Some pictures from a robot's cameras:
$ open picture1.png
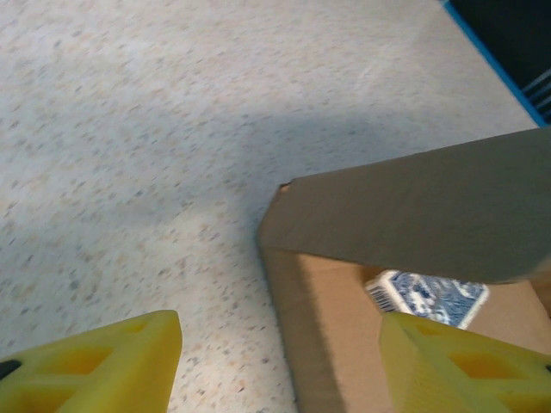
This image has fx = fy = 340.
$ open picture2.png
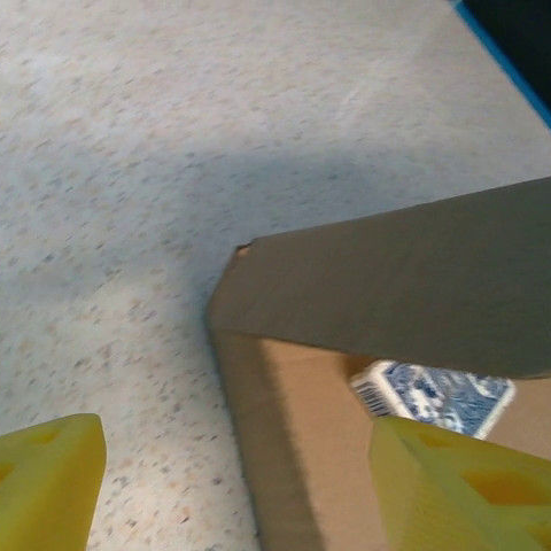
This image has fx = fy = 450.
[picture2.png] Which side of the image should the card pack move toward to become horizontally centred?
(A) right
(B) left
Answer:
B
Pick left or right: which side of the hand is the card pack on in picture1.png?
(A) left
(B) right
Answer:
B
